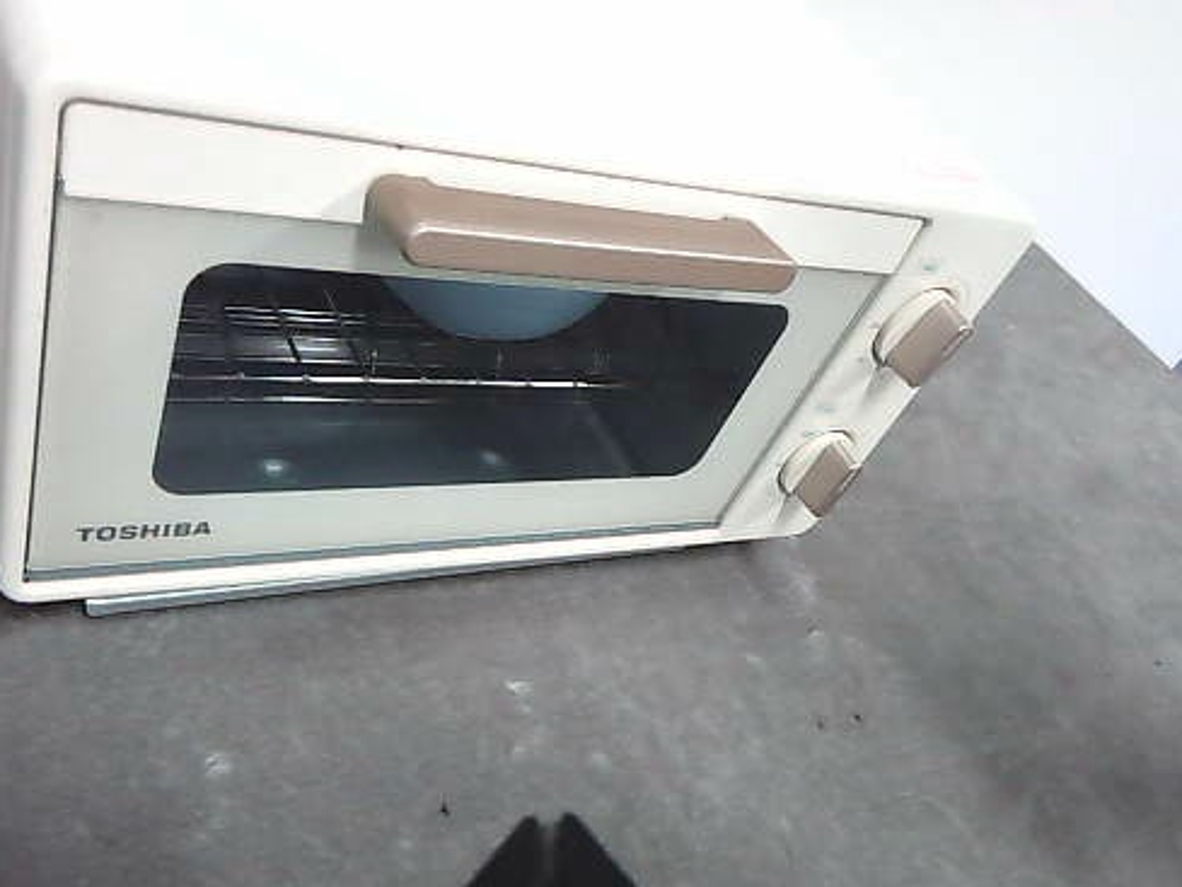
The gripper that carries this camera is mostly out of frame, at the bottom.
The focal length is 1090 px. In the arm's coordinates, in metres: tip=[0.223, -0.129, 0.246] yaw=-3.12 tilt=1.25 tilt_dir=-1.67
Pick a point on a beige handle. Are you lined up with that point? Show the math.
Beige handle: pixel (445, 228)
Going straight down, the gripper lands: below the picture
Offset right in the picture ≈ -0.022 m
Offset up in the picture ≈ 0.193 m
Picture right, in the arm's axes = (cos(yaw), sin(yaw)) = (cos(-3.12), sin(-3.12)) = (-1.000, -0.022)
Picture up, in the arm's axes = (-sin(yaw), cos(yaw)) = (0.022, -1.000)
Move = offset right * picture right + offset up * picture up = -0.022 * (-1.000, -0.022) + 0.193 * (0.022, -1.000) = (0.026, -0.193) m
New position = tip + move = (0.223, -0.129) + (0.026, -0.193) = (0.249, -0.322) m
Length of the move = sqrt(0.026^2 + (-0.193)^2) = 0.195 m
Lined up (within 0.02 m)? 0.195 >= 0.02, so no
